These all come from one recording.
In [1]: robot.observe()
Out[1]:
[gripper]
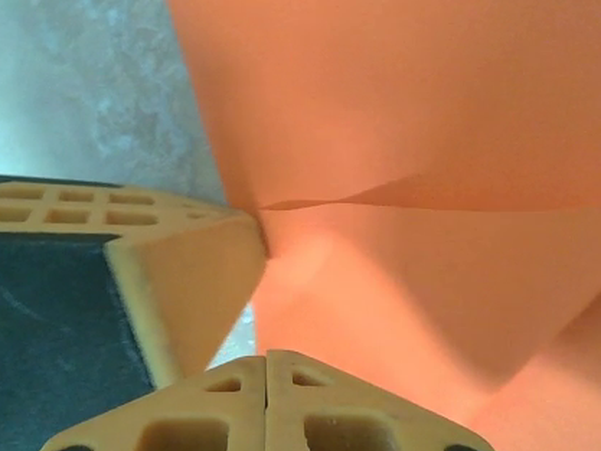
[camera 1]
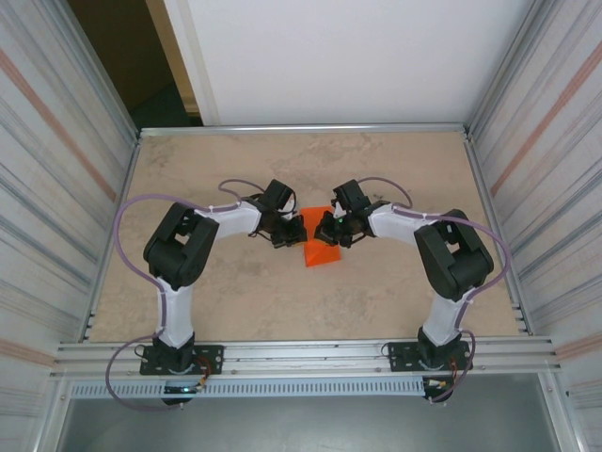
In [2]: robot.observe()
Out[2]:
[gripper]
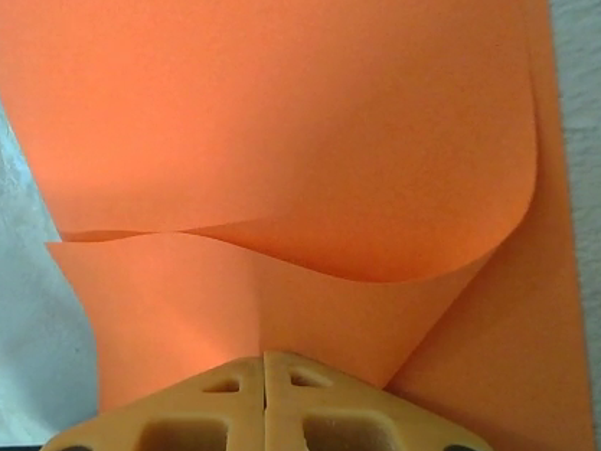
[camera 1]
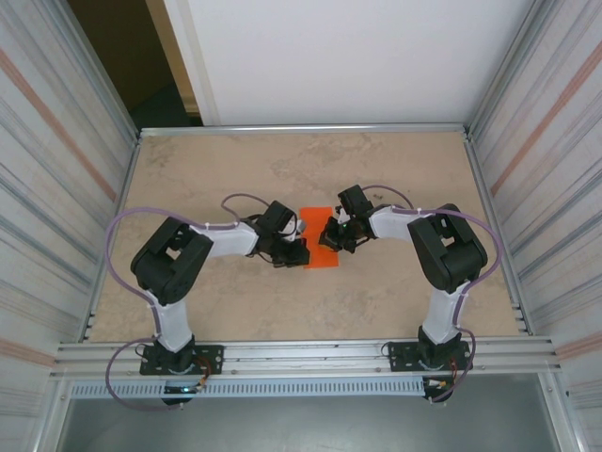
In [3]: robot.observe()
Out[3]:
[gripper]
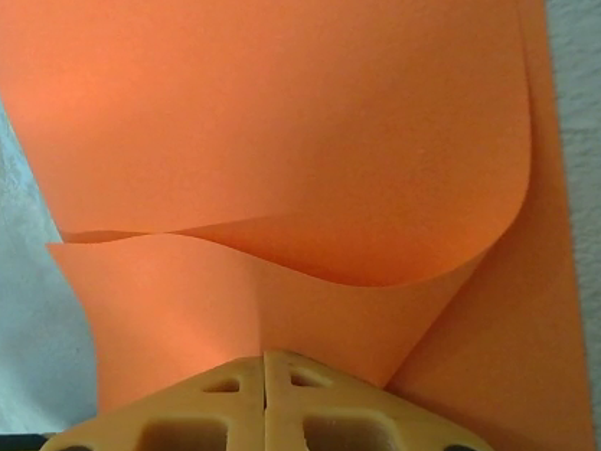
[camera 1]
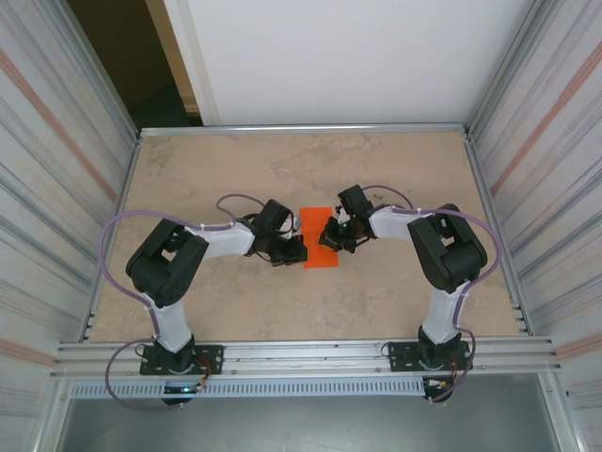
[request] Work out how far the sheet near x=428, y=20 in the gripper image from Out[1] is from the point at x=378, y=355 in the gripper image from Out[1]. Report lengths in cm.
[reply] 6.7 centimetres
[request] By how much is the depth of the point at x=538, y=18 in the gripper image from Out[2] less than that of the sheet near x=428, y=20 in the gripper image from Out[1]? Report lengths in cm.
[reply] 4.0 centimetres
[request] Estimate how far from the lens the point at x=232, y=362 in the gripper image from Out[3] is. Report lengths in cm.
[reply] 8.8 centimetres
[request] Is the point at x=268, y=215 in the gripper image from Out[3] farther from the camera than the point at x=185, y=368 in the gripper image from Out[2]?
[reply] no
